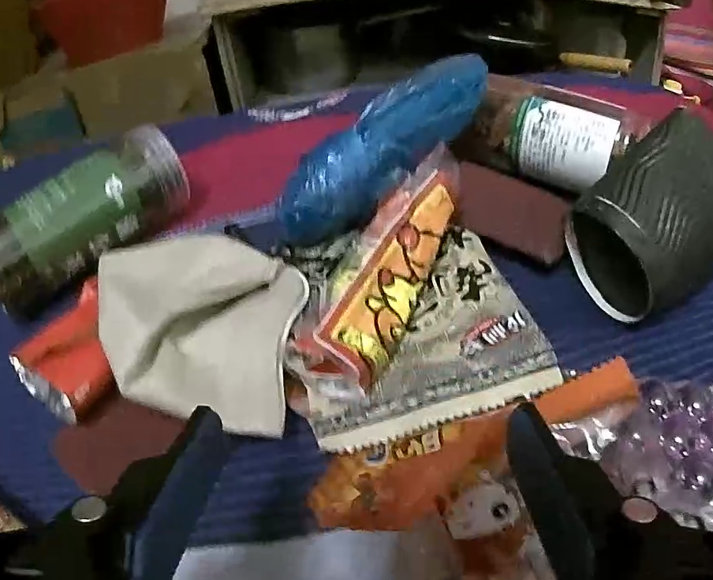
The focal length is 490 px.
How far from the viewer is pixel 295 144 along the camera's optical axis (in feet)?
1.037

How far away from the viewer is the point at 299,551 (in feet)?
0.443

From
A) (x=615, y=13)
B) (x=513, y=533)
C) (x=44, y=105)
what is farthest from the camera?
(x=615, y=13)

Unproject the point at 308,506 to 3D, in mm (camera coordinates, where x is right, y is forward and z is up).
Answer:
(-16, 147, -70)

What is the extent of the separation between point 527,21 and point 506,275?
79.5 cm

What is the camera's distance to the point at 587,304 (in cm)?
19.9

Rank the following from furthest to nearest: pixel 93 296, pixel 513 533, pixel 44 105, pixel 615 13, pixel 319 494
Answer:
pixel 615 13
pixel 44 105
pixel 93 296
pixel 319 494
pixel 513 533

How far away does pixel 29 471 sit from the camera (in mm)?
157

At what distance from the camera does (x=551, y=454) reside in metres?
0.089

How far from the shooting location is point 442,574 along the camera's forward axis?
12.5 centimetres

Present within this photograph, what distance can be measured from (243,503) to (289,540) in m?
0.021

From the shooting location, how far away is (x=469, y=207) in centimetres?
23.3

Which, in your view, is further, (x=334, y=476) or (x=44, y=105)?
(x=44, y=105)

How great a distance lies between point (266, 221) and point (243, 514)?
6.45 inches

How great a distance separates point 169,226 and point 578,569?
0.268m

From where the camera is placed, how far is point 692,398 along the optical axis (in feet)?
0.474

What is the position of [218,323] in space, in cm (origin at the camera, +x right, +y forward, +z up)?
(-5.1, 17.4, -1.2)

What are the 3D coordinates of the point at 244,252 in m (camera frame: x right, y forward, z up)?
(-0.046, 0.197, 0.015)

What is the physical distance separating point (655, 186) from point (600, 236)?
1.65 inches

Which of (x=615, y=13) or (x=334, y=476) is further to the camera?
(x=615, y=13)

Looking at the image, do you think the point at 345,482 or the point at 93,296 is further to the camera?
the point at 93,296

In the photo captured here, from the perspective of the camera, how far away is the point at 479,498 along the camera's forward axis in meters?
0.134

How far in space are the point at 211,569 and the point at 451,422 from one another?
0.092 m
